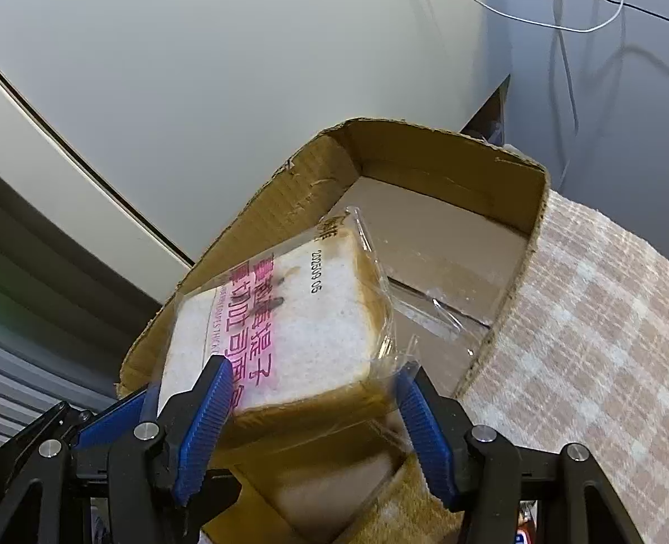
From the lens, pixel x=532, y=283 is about 0.197 m away.
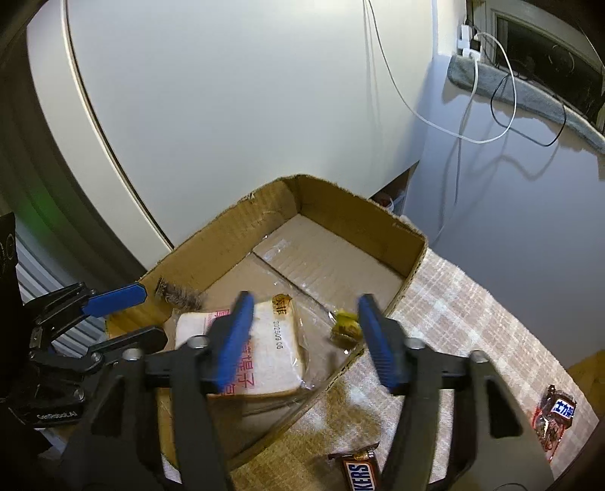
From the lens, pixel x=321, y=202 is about 0.256 m away.
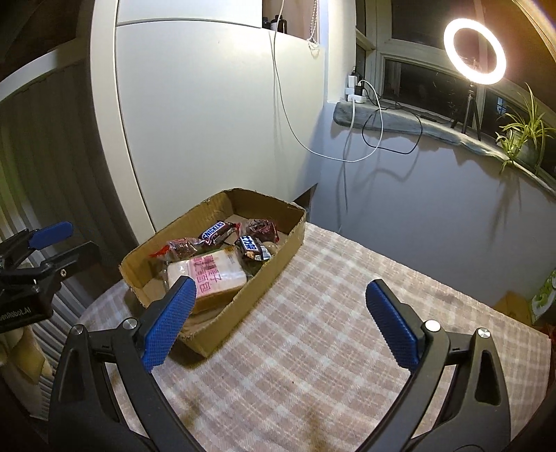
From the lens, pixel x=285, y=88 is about 0.472 m away.
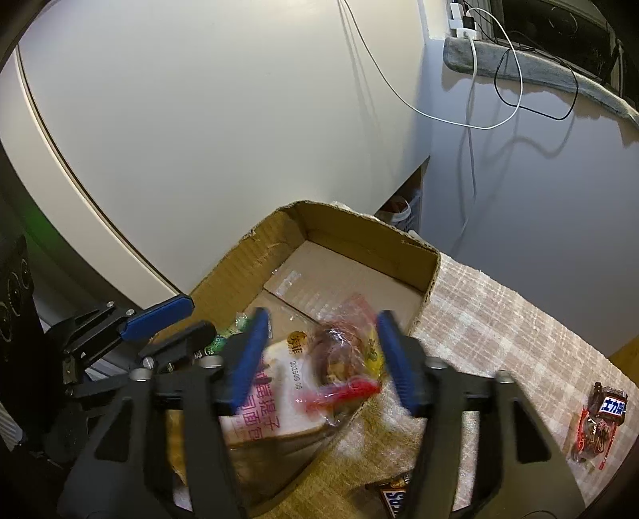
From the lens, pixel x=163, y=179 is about 0.184 m away.
